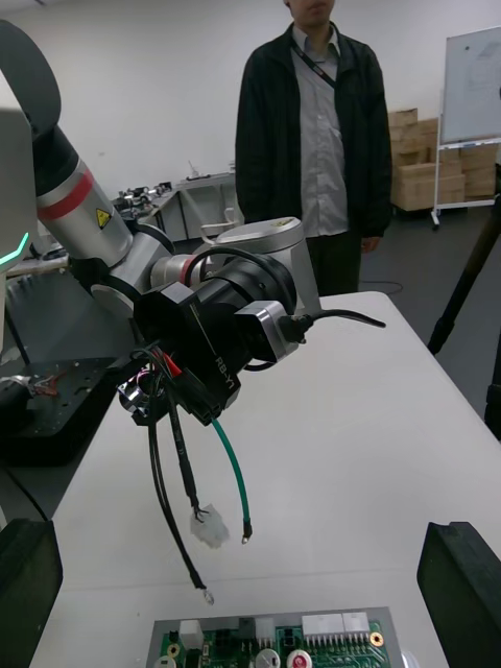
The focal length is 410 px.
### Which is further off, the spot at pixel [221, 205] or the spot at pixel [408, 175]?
The spot at pixel [221, 205].

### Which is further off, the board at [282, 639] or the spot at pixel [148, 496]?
The spot at pixel [148, 496].

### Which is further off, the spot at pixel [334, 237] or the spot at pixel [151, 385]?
The spot at pixel [334, 237].

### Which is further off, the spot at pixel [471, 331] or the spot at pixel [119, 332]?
The spot at pixel [119, 332].

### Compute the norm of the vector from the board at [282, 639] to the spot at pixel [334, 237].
1.42 m.

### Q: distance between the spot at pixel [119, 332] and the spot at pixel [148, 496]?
2.49 m.

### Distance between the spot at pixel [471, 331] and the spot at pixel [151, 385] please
2.53 m.

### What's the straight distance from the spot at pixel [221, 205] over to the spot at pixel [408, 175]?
2.04 m.

